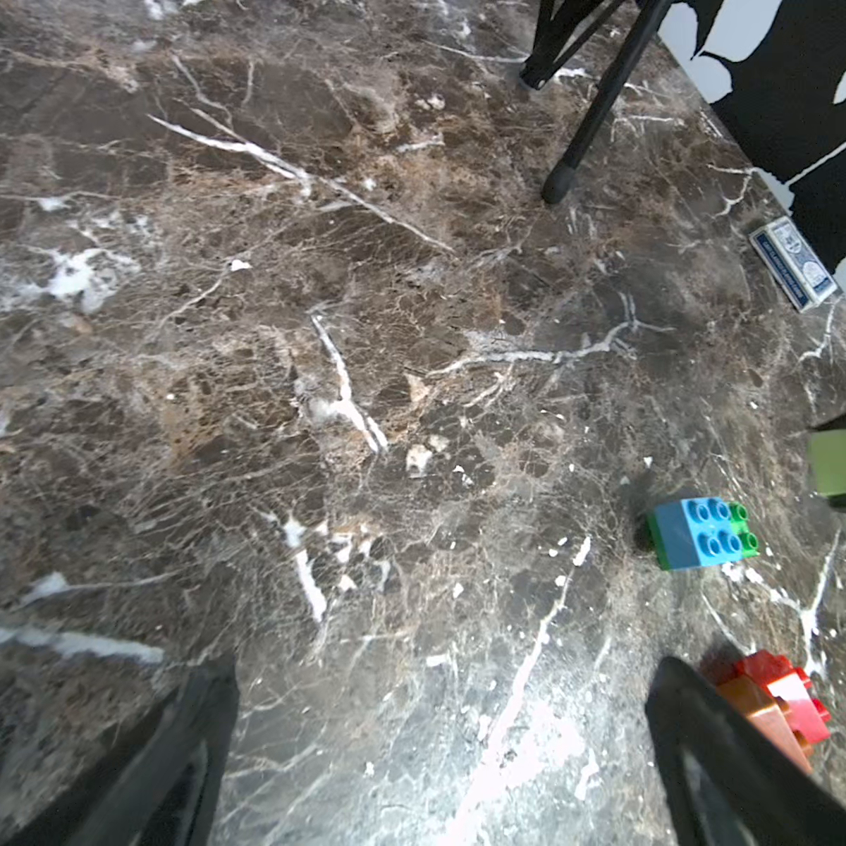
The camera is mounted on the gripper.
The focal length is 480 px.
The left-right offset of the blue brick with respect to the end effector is 13.5 cm right.
